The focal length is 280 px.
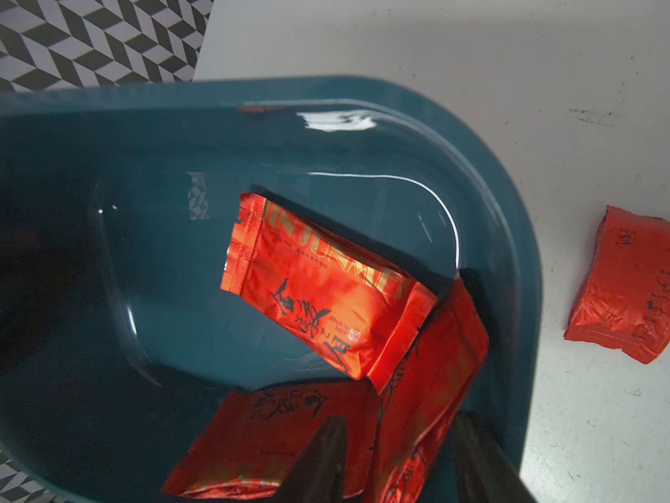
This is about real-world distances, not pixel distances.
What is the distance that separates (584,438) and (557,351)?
61 millimetres

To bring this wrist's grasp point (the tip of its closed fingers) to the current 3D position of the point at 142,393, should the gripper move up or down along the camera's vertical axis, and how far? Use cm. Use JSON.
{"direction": "down", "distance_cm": 2.4}

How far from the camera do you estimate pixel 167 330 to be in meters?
0.186

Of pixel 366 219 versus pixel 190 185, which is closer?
pixel 366 219

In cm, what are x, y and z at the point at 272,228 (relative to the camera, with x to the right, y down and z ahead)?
(-2.9, -1.0, 14.3)

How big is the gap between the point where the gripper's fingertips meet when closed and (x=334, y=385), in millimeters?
61

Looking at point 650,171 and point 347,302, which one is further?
point 650,171

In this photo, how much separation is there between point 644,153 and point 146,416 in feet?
1.190

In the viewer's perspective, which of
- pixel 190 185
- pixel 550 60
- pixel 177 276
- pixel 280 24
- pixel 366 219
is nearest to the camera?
pixel 366 219

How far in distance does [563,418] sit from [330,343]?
0.199 meters

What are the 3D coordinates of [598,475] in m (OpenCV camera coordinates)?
(0.192, 0.153, 0.174)

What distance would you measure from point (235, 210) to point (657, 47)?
0.309 metres

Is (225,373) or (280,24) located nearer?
(225,373)

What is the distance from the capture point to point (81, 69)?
0.421 metres

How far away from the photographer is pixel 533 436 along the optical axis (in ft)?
0.647

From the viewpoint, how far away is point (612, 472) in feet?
0.560

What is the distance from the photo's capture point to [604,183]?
0.186 metres

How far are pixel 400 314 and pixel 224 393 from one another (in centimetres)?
12.3

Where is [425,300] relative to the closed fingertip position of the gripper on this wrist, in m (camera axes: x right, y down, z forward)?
(0.020, -0.035, 0.022)

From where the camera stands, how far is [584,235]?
0.190 meters

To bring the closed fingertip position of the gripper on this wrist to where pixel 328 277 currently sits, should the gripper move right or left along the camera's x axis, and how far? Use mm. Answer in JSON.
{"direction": "left", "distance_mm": 21}

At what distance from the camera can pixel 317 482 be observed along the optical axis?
0.204 ft

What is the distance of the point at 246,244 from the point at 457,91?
0.229m

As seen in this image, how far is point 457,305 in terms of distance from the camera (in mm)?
104

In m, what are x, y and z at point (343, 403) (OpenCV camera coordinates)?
(0.005, 0.068, 0.132)

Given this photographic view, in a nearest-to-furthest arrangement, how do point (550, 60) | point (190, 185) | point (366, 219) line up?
point (366, 219), point (190, 185), point (550, 60)

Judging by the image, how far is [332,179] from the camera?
5.18 inches
